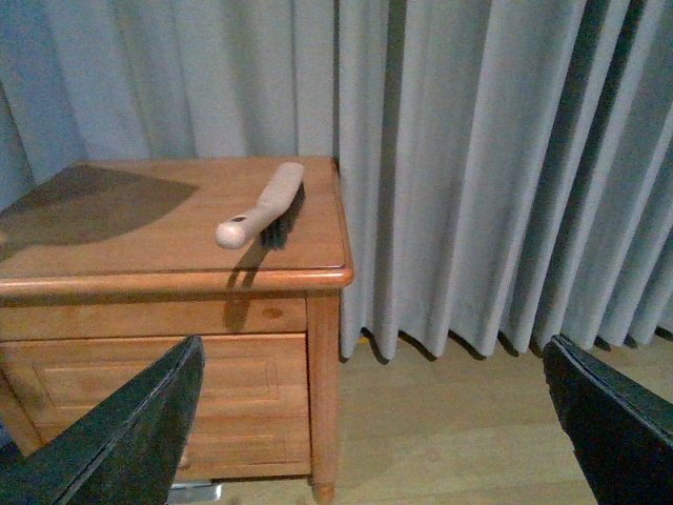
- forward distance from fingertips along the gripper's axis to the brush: 31.9 cm
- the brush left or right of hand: left
